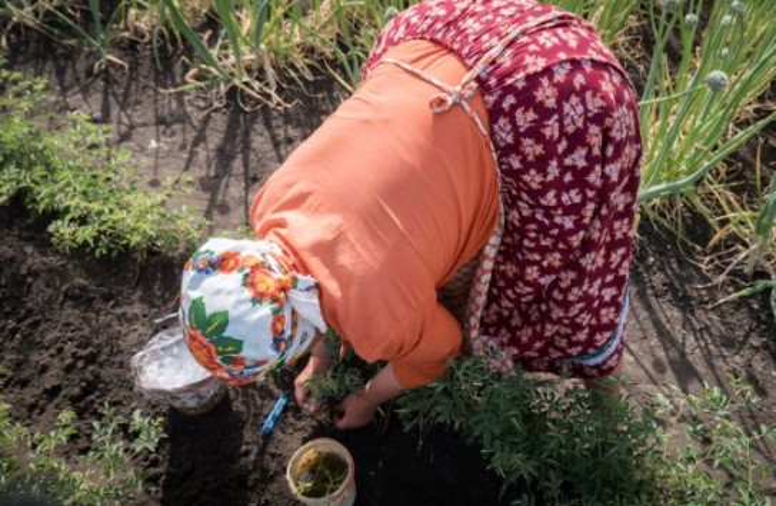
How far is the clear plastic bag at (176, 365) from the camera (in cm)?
180.5
